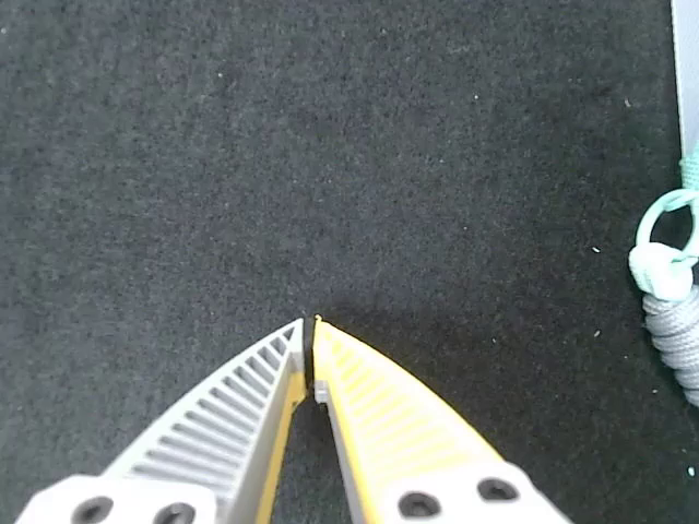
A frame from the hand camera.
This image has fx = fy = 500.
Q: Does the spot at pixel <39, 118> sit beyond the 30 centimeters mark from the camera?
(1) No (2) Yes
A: (1)
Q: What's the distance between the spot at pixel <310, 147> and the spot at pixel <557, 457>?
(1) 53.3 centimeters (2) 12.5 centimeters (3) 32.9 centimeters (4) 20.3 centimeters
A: (2)
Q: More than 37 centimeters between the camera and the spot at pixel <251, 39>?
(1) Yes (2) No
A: (2)
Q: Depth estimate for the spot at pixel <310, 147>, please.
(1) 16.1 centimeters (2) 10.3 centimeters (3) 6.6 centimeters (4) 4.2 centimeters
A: (1)
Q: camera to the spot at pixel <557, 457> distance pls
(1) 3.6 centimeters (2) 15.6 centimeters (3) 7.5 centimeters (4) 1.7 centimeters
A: (2)
